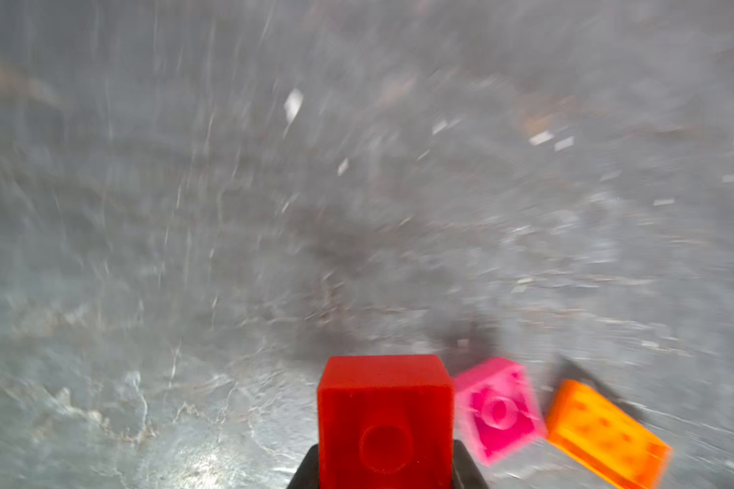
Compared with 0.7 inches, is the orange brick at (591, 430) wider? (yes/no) Yes
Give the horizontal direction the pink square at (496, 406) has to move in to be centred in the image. Left
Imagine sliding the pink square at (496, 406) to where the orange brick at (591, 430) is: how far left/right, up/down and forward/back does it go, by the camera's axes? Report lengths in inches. Right by 2.1 inches, down by 0.7 inches, forward by 0.6 inches
